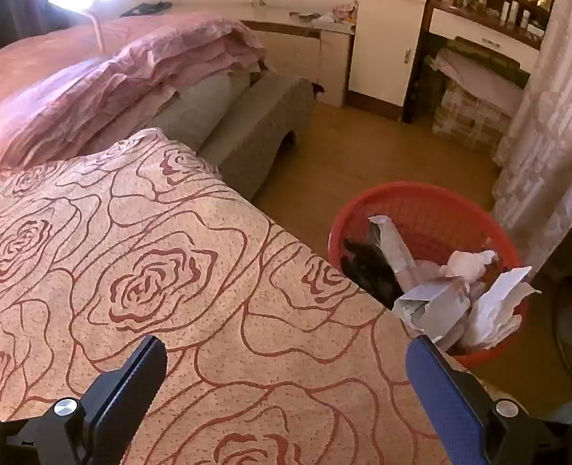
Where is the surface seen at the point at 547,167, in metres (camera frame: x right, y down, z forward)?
(0.640, -0.172, 0.609)

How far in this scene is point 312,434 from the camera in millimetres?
147

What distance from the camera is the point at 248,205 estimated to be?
0.840ft

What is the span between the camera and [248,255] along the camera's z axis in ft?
0.728

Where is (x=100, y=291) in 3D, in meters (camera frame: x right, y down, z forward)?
(-0.128, 0.039, 0.199)

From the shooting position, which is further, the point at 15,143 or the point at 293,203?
the point at 293,203

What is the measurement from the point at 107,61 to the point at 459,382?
0.824m

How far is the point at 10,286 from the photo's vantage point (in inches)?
7.65

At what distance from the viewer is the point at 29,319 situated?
0.179 meters

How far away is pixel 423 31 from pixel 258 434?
57.57 inches

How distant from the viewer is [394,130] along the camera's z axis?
1.415 m

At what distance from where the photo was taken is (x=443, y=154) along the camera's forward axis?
131.1 cm

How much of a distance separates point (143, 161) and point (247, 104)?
2.468 ft

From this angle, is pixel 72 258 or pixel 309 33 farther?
pixel 309 33

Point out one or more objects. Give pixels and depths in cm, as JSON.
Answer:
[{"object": "bed", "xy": [124, 283], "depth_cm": 20.4}]

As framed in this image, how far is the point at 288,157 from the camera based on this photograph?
1246 millimetres

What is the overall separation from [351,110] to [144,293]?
59.89 inches

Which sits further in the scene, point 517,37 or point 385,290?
point 517,37
